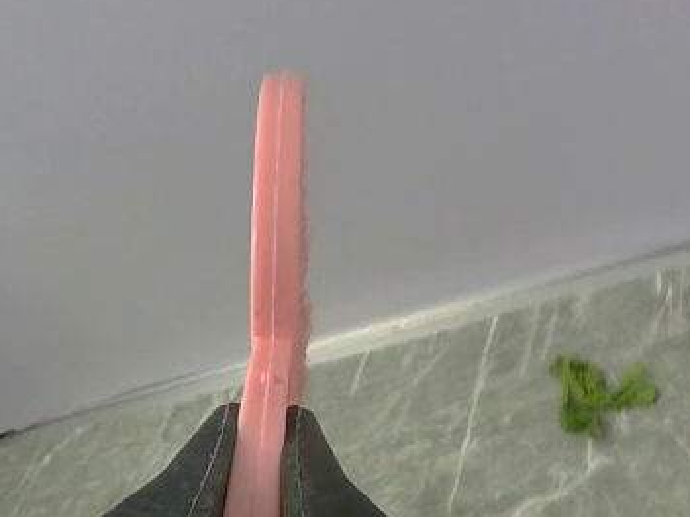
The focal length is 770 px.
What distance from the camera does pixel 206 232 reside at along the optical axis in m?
0.812

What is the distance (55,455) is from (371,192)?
60.0cm

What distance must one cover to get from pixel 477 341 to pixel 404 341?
87mm

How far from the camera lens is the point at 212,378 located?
97.4 cm

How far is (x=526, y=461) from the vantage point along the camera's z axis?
2.278 feet

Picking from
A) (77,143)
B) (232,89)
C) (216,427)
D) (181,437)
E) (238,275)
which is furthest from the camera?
(181,437)

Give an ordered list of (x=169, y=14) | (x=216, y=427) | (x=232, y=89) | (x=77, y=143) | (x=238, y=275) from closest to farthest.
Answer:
(x=216, y=427), (x=169, y=14), (x=232, y=89), (x=77, y=143), (x=238, y=275)

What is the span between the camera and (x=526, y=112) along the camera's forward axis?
689mm

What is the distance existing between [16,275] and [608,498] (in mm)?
669

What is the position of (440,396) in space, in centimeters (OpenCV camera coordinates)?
(9.7, 14.2, 78.9)

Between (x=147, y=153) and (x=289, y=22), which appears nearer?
(x=289, y=22)

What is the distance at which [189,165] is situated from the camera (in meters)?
0.749

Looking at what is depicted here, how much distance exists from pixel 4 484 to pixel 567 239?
2.664 ft

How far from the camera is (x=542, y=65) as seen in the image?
65.5cm

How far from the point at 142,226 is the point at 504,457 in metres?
0.433

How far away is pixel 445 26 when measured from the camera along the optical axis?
25.00 inches

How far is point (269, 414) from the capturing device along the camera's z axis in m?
0.133

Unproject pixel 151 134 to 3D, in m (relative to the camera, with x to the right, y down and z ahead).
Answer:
(-0.181, -0.116, 0.724)

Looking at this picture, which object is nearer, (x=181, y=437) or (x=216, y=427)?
(x=216, y=427)

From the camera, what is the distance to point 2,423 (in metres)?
1.105

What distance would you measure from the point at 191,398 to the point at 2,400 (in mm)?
308

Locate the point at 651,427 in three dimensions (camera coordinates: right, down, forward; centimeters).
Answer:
(26.0, 14.5, 66.2)

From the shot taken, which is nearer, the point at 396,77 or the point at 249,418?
the point at 249,418
